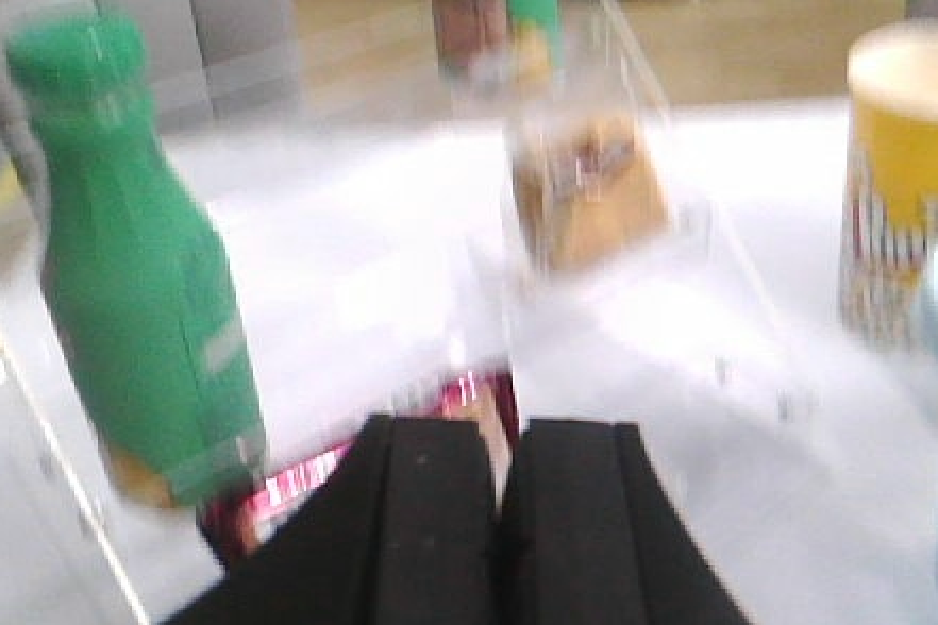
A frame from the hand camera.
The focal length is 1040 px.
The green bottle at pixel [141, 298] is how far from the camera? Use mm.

About 365mm.

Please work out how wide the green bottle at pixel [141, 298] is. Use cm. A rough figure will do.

About 6cm, judging by the image.

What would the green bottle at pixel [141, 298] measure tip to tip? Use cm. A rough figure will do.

I make the green bottle at pixel [141, 298] about 19cm.

